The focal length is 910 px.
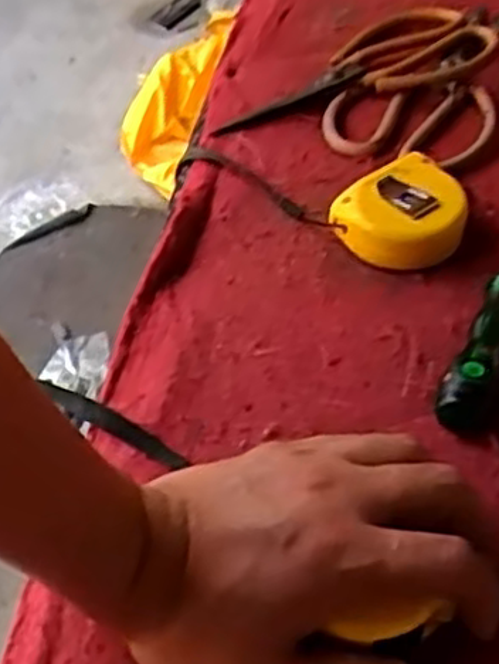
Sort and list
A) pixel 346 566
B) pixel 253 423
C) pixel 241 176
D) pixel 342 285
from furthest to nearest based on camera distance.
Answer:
1. pixel 241 176
2. pixel 342 285
3. pixel 253 423
4. pixel 346 566

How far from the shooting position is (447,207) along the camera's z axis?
53.3cm

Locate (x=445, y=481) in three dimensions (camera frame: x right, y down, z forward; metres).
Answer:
(0.080, 0.061, 0.374)

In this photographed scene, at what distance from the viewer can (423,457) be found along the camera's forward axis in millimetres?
386

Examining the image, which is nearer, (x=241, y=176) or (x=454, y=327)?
(x=454, y=327)

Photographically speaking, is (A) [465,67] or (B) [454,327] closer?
(B) [454,327]

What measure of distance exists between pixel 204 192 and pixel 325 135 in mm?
98

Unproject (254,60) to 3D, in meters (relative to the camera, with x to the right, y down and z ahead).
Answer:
(0.003, -0.199, 0.694)

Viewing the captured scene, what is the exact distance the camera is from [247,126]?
2.087 feet

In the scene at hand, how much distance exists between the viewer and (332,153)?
2.006ft

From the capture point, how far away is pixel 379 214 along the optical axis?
0.54 m

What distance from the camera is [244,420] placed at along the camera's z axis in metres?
0.46

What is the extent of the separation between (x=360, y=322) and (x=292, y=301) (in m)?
0.04

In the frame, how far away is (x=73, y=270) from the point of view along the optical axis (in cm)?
177.4

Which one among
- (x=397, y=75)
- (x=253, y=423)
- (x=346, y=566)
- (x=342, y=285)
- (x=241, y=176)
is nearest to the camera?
(x=346, y=566)

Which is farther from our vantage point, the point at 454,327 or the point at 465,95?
the point at 465,95

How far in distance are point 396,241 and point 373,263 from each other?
0.068 ft

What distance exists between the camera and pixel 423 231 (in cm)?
51.9

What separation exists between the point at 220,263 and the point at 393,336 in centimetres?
11.7

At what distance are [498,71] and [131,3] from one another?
1837mm

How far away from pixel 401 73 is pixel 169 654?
44.9 centimetres

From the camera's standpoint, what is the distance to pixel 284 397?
1.540 ft

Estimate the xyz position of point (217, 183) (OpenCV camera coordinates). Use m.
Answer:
(-0.021, -0.093, 0.587)
